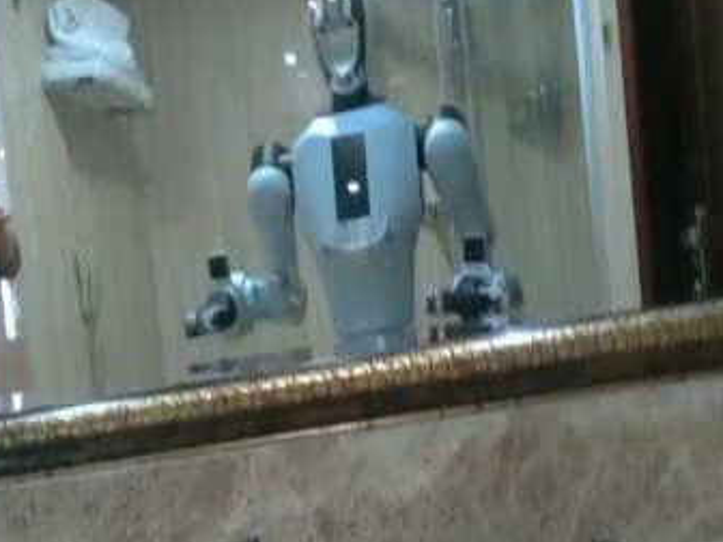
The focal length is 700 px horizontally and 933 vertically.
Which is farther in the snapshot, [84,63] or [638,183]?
[84,63]

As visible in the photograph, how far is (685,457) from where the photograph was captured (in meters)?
0.61

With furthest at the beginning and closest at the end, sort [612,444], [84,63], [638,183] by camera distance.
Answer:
1. [84,63]
2. [638,183]
3. [612,444]

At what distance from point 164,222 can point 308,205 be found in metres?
1.50

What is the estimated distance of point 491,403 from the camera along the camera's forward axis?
25.56 inches

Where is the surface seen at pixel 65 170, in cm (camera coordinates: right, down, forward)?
(-103.0, -25.8, 249.8)

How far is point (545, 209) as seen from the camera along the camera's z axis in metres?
2.64

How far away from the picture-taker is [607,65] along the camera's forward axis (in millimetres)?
1878

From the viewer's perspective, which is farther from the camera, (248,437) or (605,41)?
(605,41)

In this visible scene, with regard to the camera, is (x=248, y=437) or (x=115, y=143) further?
(x=115, y=143)

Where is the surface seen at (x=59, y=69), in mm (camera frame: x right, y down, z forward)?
(-1054, -524, 2518)

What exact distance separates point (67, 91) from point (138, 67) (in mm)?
344

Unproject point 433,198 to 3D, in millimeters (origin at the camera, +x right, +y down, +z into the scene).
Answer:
(154, -111, 1472)

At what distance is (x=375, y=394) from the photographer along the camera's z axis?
0.66 metres

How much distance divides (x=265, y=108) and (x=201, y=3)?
41.5 centimetres

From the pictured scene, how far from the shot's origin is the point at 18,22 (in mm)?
2385

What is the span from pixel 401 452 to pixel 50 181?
82.08 inches

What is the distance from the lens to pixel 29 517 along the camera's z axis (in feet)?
2.38

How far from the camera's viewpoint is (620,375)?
2.044ft

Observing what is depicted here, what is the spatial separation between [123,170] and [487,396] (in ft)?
8.21

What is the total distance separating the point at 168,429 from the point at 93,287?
6.484ft

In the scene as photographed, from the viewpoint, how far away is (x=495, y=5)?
2673mm

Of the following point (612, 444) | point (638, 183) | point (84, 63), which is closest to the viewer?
point (612, 444)
